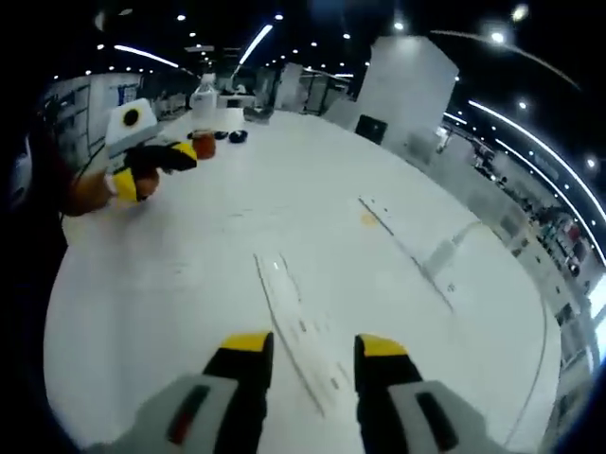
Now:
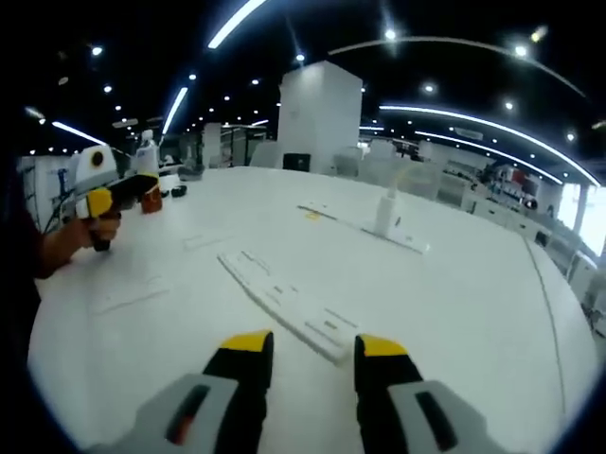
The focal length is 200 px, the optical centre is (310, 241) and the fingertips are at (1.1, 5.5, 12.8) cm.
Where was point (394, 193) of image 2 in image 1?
[460, 241]
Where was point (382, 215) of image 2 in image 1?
[438, 257]
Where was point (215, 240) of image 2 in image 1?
[258, 225]
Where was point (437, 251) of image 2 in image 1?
[471, 311]
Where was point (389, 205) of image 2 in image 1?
[450, 252]
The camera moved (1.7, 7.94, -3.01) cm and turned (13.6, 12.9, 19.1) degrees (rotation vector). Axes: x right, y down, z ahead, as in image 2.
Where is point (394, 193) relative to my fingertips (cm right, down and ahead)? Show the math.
Same point in image 1: (460, 241)
Lens distortion: significant, but it mostly cancels in the depth
With the camera's turn undone = (460, 241) rotated by (-13.6, -12.9, -19.1) degrees = (400, 249)
Parallax in y = 249 - 193 = 56 px
Pixels from centre = 249 - 241 = 8 px
Depth = (focal length * move down - pixels from centre * move ahead) / parallax = (200 * 7.94 - 8 * (-3.01)) / 56 = (1588 - (-24.08)) / 56 = 1612.08 / 56 = 28.8 cm
Right of the camera ~ 13.1 cm
Down from the camera ~ -7.6 cm
Offset = (right, down, depth) - fingertips = (13.1, -7.6, 28.8) - (1.1, 5.5, 12.8) = (12.0, -13.1, 16.0) cm
Between the fingers? no
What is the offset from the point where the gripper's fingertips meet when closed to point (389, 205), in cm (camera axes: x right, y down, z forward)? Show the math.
Same point in image 1: (450, 252)
Lens distortion: significant, but it mostly cancels in the depth
With the camera's turn undone = (450, 252) rotated by (-13.6, -12.9, -19.1) degrees = (397, 261)
Parallax in y = 261 - 205 = 56 px
Pixels from centre = 261 - 241 = 20 px
Depth = (focal length * move down - pixels from centre * move ahead) / parallax = (200 * 7.94 - 20 * (-3.01)) / 56 = (1588 - (-60.2)) / 56 = 1648.2 / 56 = 29.4 cm
Right of the camera ~ 12.4 cm
Down from the camera ~ -5.7 cm
Offset = (right, down, depth) - fingertips = (12.4, -5.7, 29.4) - (1.1, 5.5, 12.8) = (11.3, -11.2, 16.6) cm
Between the fingers? no
